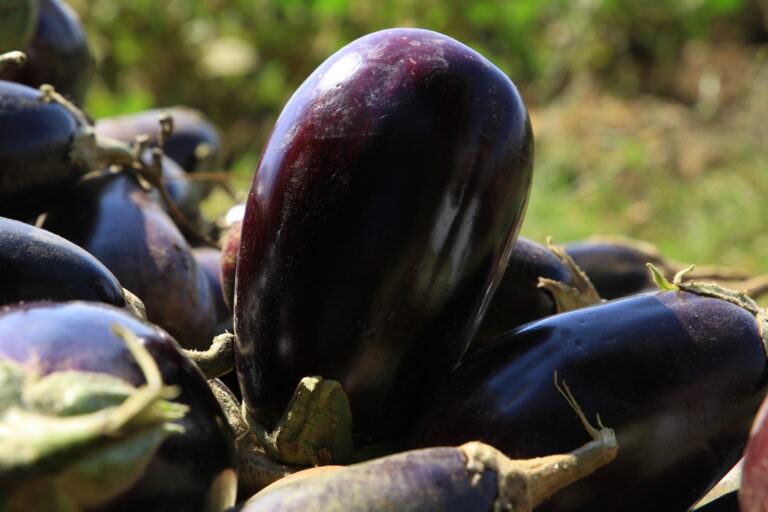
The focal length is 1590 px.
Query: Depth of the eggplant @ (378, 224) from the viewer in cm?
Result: 60.4
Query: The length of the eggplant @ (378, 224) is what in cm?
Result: 16.5
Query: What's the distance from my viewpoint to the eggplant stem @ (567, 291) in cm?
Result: 74.2
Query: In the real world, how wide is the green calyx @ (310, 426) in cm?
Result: 3.7
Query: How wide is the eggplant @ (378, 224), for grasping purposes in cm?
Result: 10.2
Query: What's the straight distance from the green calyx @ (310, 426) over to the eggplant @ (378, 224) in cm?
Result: 8.3
